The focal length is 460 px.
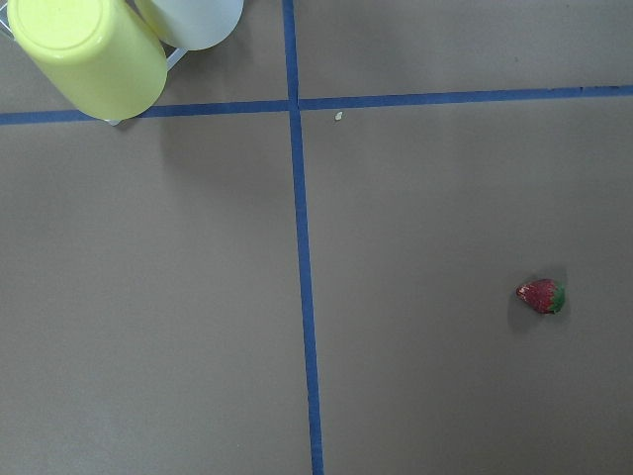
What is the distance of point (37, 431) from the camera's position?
0.391m

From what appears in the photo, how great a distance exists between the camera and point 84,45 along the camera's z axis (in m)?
0.241

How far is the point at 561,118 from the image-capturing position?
42.1 centimetres

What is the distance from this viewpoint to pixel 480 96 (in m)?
0.417

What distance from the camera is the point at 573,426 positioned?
0.418 meters

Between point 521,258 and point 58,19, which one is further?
point 521,258

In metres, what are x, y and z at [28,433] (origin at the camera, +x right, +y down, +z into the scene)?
(-0.247, 0.166, 0.391)

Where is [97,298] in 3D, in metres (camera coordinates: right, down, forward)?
(-0.189, 0.050, 0.395)

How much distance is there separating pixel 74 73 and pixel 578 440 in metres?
0.492

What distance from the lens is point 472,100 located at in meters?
0.416

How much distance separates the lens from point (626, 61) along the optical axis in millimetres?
425

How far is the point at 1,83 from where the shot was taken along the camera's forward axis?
1.288 feet

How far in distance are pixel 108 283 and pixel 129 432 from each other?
13.0cm

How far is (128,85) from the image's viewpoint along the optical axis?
0.287 meters

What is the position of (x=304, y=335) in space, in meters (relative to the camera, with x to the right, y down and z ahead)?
(-0.011, 0.084, 0.405)

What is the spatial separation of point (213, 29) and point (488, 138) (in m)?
0.254

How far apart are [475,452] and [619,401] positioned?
143 mm

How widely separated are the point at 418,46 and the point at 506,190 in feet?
0.501

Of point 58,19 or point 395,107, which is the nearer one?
point 58,19
